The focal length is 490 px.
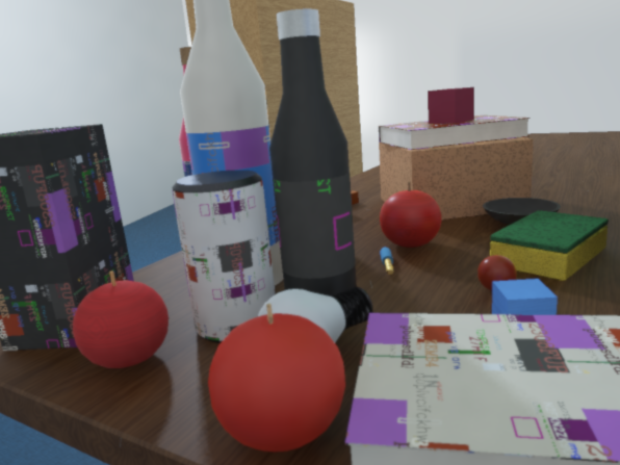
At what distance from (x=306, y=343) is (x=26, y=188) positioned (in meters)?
0.243

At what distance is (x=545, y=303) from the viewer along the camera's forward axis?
0.324 m

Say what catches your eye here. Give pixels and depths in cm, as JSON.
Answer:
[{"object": "can", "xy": [224, 249], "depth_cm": 34.1}, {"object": "box", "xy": [460, 174], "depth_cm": 62.4}, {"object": "sponge", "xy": [550, 242], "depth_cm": 42.6}, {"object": "book", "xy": [453, 132], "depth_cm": 62.6}]

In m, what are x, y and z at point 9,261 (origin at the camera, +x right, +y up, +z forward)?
(-0.223, -0.022, 0.363)

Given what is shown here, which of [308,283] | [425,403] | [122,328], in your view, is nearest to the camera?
[425,403]

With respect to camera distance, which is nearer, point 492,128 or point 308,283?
point 308,283

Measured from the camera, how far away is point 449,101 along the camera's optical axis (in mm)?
647

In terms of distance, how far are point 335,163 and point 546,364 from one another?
0.188 meters

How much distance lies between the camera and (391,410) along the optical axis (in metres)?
0.224

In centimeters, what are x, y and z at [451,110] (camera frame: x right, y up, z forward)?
(19.0, 16.3, 64.8)

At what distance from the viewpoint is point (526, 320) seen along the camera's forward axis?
11.57 inches

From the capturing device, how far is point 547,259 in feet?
1.396

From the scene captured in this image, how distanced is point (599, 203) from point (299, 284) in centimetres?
49.1

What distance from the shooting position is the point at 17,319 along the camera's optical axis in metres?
0.377

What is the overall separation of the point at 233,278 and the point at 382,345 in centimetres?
12.2

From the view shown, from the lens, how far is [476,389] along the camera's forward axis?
0.767ft

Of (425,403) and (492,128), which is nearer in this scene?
(425,403)

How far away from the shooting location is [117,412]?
0.971 feet
